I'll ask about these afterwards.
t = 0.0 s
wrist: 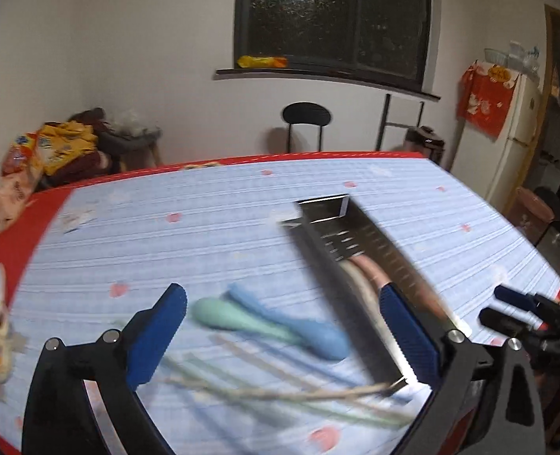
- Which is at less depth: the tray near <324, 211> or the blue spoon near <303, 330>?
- The blue spoon
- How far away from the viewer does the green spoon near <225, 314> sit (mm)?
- 235 mm
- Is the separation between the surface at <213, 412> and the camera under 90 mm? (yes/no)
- No
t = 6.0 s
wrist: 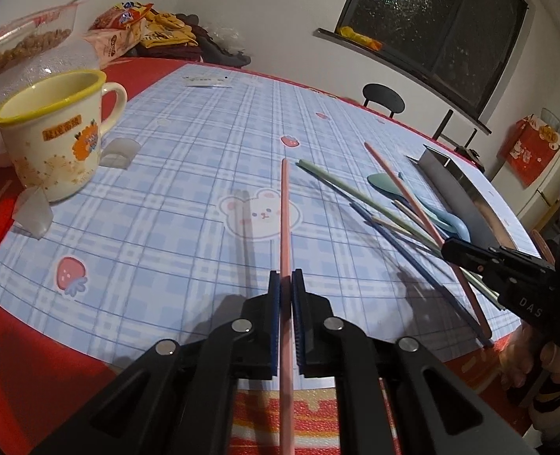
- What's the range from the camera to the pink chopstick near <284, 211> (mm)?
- 161 mm
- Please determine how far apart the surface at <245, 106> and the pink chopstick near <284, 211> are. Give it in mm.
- 255 mm
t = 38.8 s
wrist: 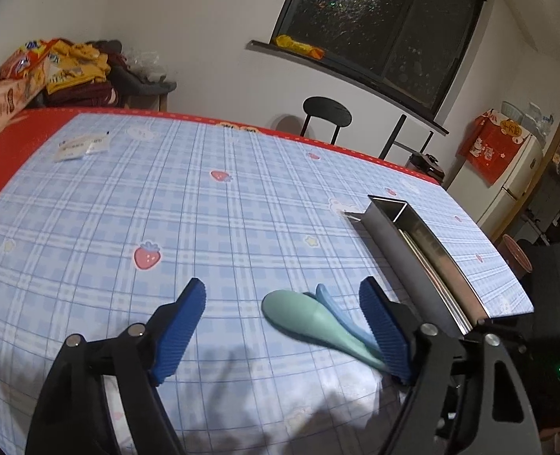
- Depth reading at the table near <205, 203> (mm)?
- 262 mm
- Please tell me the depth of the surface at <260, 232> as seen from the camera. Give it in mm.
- 256 mm
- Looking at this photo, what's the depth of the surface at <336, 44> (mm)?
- 1048 mm
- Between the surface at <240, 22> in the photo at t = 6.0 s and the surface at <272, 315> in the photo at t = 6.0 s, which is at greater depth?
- The surface at <240, 22> in the photo at t = 6.0 s
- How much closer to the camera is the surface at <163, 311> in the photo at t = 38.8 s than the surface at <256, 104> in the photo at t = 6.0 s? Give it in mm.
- 279 mm
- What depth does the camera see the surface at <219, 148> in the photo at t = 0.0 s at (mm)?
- 1254 mm
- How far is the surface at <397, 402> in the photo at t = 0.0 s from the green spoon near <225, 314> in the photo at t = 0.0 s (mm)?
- 201 mm
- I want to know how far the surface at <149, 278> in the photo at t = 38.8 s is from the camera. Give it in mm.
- 173 mm
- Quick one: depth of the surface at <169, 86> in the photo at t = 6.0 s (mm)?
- 332 mm
